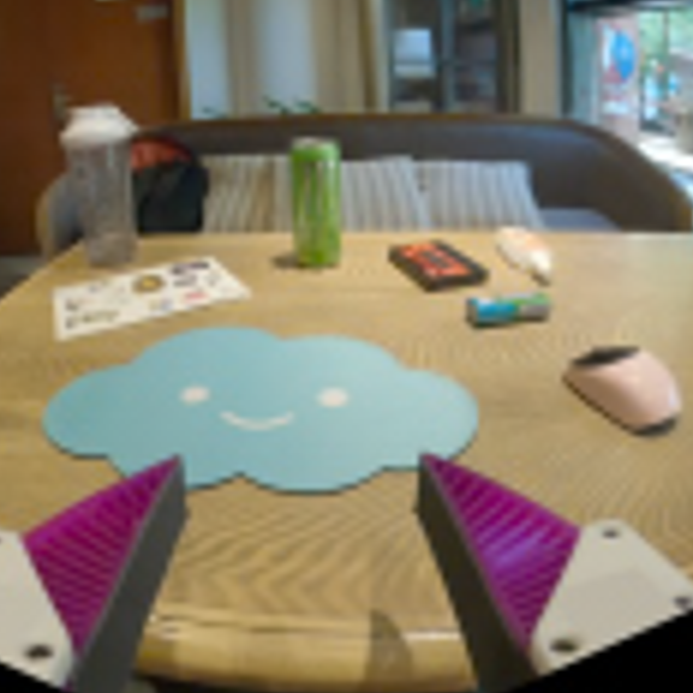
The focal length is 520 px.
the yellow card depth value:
Not visible
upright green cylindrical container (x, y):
(313, 200)
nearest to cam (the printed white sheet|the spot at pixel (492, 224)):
The printed white sheet
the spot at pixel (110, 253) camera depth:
63.7 centimetres
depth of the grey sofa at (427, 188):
141.9 centimetres
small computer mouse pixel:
(624, 385)
